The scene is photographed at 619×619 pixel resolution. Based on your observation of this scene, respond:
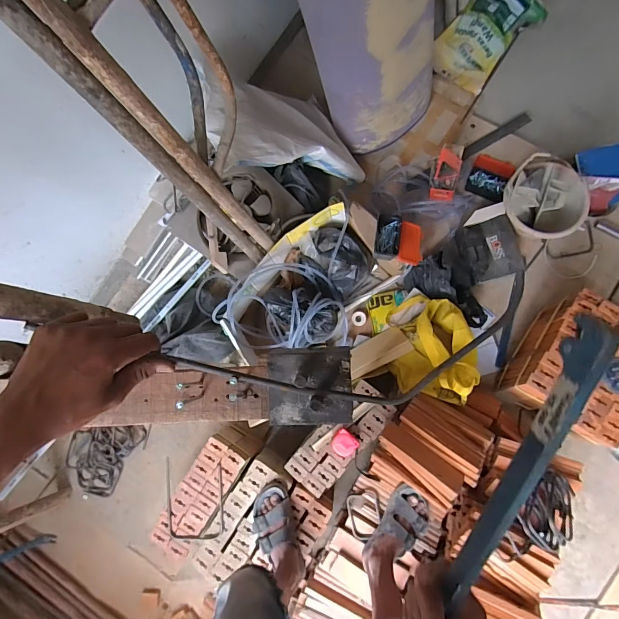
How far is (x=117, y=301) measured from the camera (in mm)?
1465

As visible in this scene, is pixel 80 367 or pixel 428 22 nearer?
pixel 80 367

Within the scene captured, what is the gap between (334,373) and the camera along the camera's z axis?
16.01 inches

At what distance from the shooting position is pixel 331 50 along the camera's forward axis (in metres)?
1.079

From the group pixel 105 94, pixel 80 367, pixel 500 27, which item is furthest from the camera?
pixel 500 27

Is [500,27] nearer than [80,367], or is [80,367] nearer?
[80,367]

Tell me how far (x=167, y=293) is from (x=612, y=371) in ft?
4.746

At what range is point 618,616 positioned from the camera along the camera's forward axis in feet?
3.788

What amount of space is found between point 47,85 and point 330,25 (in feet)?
2.388

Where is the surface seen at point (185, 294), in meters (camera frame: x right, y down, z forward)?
(-0.454, -0.055, 1.367)

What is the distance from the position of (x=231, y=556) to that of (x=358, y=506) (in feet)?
1.268

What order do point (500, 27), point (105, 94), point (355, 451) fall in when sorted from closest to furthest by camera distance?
1. point (105, 94)
2. point (355, 451)
3. point (500, 27)

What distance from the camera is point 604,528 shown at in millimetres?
1194

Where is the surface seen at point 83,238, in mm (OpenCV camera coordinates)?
(-724, -229, 1204)

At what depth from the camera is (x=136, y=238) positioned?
137.8 cm

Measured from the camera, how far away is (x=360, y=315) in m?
1.352

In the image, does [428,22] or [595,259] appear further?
[595,259]

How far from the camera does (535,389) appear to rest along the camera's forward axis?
1093mm

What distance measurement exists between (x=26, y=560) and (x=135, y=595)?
0.401 meters

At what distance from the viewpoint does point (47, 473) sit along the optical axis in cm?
139.5

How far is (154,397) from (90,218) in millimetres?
992

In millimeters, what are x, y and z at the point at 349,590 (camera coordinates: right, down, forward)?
(110, 780, 1040)

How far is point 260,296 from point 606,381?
1061 mm
